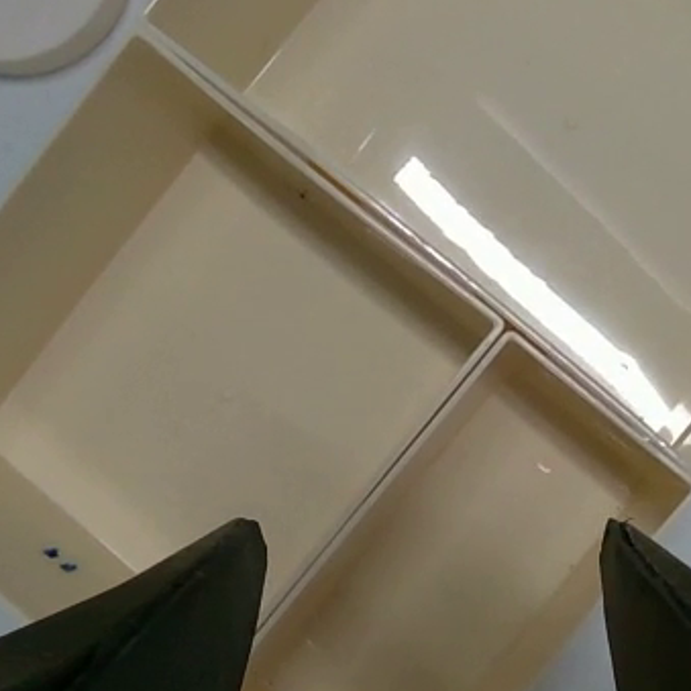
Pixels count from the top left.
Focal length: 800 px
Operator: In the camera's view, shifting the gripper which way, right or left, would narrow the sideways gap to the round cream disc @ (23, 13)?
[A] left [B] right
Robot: [A] left
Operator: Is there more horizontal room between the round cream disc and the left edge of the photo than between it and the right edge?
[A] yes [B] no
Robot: [B] no
